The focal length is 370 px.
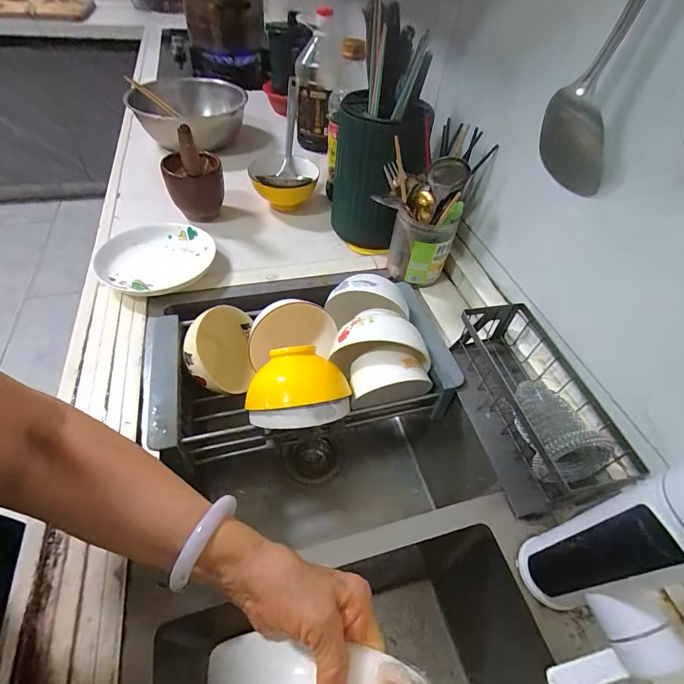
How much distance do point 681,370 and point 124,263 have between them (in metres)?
0.85

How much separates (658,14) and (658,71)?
44mm

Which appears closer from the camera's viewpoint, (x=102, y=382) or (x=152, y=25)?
(x=102, y=382)

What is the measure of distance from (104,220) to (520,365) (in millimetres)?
760

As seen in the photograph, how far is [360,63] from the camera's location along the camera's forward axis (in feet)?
2.01

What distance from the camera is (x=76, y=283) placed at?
1672mm

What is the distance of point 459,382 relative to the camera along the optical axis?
0.50 m

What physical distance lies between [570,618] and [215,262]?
2.125ft

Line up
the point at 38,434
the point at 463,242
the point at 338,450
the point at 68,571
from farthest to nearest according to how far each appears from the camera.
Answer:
the point at 338,450, the point at 463,242, the point at 68,571, the point at 38,434

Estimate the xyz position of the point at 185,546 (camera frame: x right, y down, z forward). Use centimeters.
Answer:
(-11.2, 14.7, 26.6)

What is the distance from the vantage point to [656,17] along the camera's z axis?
1.045 feet

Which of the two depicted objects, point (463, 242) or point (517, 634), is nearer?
point (517, 634)

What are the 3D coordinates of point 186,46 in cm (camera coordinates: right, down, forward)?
(-51.9, -98.5, 123.9)

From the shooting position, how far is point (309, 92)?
0.83 m

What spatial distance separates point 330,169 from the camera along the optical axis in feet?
2.44

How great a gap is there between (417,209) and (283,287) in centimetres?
24.2

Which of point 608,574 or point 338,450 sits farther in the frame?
point 338,450

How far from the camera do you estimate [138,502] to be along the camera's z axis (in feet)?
0.89

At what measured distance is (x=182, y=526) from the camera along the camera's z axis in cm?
27.4

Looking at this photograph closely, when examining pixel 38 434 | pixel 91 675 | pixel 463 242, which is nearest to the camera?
pixel 38 434

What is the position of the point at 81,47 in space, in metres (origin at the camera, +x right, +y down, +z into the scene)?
(-1.085, -1.226, 1.545)

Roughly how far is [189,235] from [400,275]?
369 millimetres

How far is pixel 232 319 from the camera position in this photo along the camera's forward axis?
569 mm
